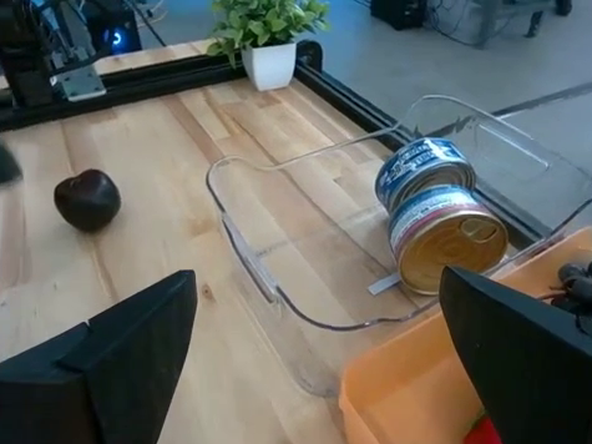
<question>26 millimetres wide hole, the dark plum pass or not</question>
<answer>Nope.</answer>
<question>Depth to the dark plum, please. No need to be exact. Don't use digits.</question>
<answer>Three hundred sixty-four millimetres.</answer>
